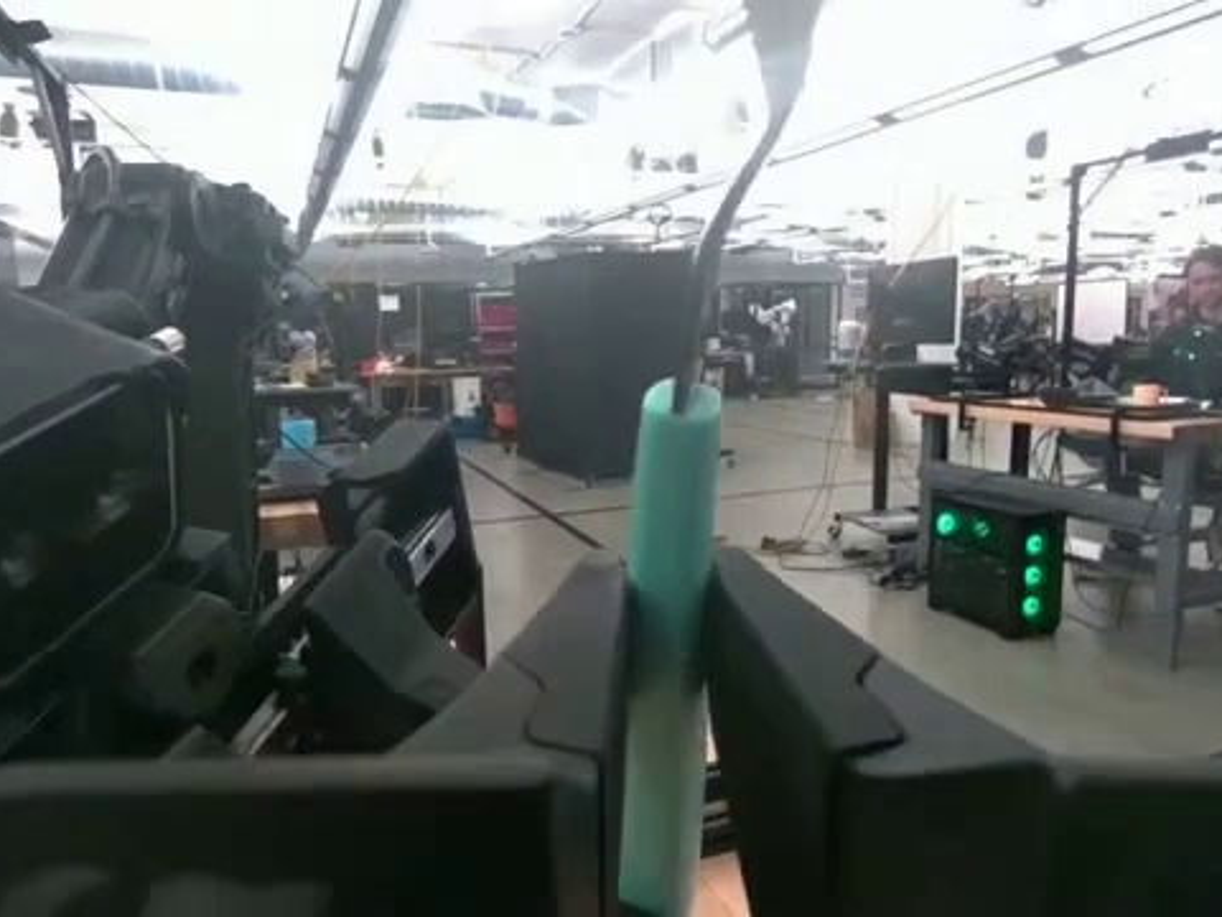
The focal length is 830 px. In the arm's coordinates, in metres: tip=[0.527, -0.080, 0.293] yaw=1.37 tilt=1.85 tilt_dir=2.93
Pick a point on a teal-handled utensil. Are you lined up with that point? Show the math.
Teal-handled utensil: at (673, 513)
Going straight down, the gripper lands at: (681, 852)
Offset right in the image ≈ 0.000 m
Offset up in the image ≈ -0.013 m, after correcting for the viewing angle (in raw pixels, the point is above the landing spot)
Image right, in the arm's axes = (cos(yaw), sin(yaw)) = (cos(1.37), sin(1.37)) = (0.199, 0.980)
Image up, in the arm's axes = (-sin(yaw), cos(yaw)) = (-0.980, 0.199)
Move = offset right × image right + offset up × image up = 0.000 × (0.199, 0.980) + (-0.013) × (-0.980, 0.199) = (0.013, -0.003) m
New position = tip + move = (0.527, -0.080) + (0.013, -0.003) = (0.540, -0.083) m
Distance to move = √(0.013² + (-0.003)²) = 0.013 m
Lined up (within 0.02 m)? 0.013 < 0.02, so yes
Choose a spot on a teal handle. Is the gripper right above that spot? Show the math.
Teal handle: at (668, 640)
Going straight down, the gripper lands at: (681, 852)
Offset right in the image ≈ -0.002 m
Offset up in the image ≈ -0.013 m, after correcting for the viewing angle (in raw pixels, the point is above the landing spot)
Image right, in the arm's axes = (cos(yaw), sin(yaw)) = (cos(1.37), sin(1.37)) = (0.199, 0.980)
Image up, in the arm's axes = (-sin(yaw), cos(yaw)) = (-0.980, 0.199)
Move = offset right × image right + offset up × image up = -0.002 × (0.199, 0.980) + (-0.013) × (-0.980, 0.199) = (0.012, -0.005) m
New position = tip + move = (0.527, -0.080) + (0.012, -0.005) = (0.539, -0.085) m
Distance to move = √(0.012² + (-0.005)²) = 0.013 m
Lined up (within 0.02 m)? 0.013 < 0.02, so yes
